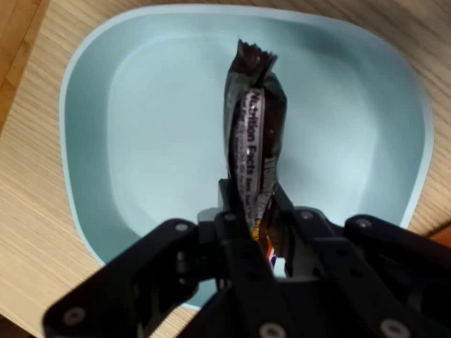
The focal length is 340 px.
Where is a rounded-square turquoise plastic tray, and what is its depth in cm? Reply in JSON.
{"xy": [169, 136], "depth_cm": 21.4}
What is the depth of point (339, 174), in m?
0.20
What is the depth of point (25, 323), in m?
0.35
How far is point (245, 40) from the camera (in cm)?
17.7
